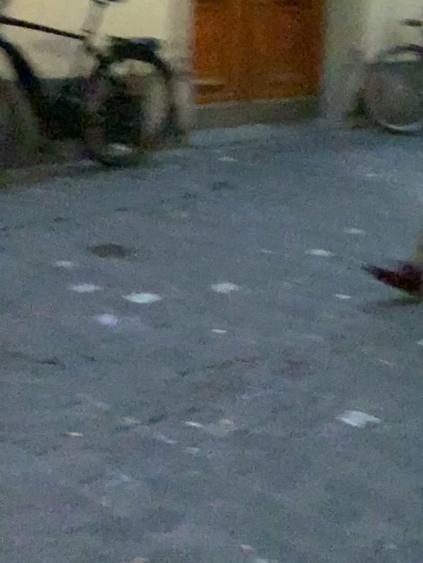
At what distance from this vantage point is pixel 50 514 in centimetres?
242

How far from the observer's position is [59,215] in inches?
190

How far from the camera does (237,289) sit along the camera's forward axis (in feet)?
13.0

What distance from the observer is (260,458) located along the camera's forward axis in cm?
266

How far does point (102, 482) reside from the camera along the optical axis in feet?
8.39

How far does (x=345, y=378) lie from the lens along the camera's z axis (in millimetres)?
3169

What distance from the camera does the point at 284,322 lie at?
144 inches

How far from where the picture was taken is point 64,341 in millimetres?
3435
